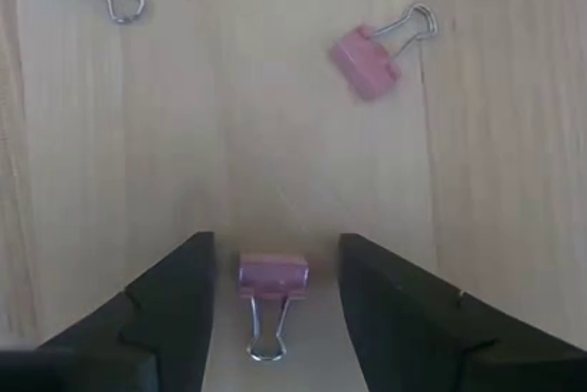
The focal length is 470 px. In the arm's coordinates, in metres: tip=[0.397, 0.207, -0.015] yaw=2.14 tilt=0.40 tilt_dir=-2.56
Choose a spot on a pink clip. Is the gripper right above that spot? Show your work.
Pink clip: pixel (274, 278)
Going straight down, the gripper lands at: (284, 259)
Gap right in the picture ≈ -0.003 m
Gap up in the picture ≈ -0.001 m
Picture right, in the arm's axes = (cos(yaw), sin(yaw)) = (cos(2.14), sin(2.14)) = (-0.539, 0.842)
Picture up, in the arm's axes = (-sin(yaw), cos(yaw)) = (-0.842, -0.539)
Move = gap right × picture right + gap up × picture up = -0.003 × (-0.539, 0.842) + (-0.001) × (-0.842, -0.539) = (0.002, -0.002) m
Goal = tip + move = (0.397, 0.207) + (0.002, -0.002) = (0.399, 0.205) m
Length of the move = √(0.002² + (-0.002)²) = 0.003 m
Lined up (within 0.02 m)? 0.003 < 0.02, so yes
